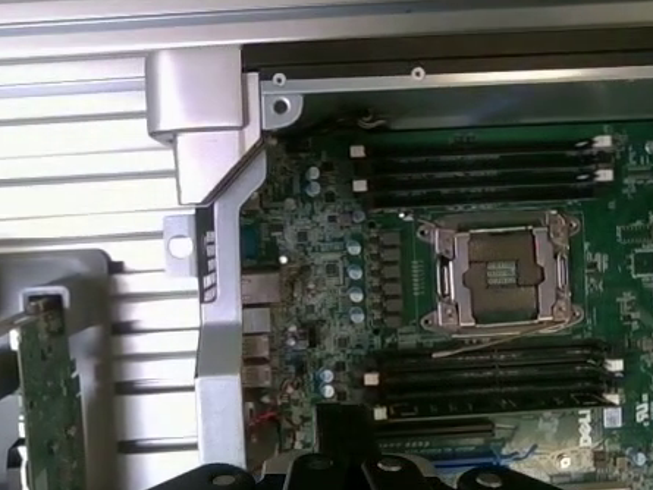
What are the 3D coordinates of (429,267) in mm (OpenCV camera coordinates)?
(63, 14, 361)

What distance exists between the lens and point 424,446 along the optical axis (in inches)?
14.27

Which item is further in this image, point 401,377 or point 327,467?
point 401,377

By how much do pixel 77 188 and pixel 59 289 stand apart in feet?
0.248

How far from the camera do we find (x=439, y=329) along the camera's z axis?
0.361 metres

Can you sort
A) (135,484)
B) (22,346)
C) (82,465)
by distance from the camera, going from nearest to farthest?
(22,346) < (82,465) < (135,484)

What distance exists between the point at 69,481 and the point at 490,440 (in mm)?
256

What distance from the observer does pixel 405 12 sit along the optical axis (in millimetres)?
379

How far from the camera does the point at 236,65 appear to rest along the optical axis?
0.670 feet

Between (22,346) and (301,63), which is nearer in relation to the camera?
(301,63)

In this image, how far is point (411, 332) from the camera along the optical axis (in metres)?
0.362

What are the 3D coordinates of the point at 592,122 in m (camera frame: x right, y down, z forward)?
(0.162, -0.075, 0.360)

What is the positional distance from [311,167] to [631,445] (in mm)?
267

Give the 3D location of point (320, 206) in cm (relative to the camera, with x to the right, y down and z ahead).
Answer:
(-0.4, -2.4, 35.6)

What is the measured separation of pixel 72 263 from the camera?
1.201 feet

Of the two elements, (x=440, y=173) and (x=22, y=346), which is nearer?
(x=22, y=346)

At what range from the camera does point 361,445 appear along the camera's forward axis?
0.133 meters

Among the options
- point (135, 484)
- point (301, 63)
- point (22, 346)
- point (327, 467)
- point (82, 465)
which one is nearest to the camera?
point (327, 467)

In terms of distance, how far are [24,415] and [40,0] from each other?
0.261 meters

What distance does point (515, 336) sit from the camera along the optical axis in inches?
14.23

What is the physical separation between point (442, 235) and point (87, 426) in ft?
0.842

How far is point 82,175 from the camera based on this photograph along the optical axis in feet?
1.213

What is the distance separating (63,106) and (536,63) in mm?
293
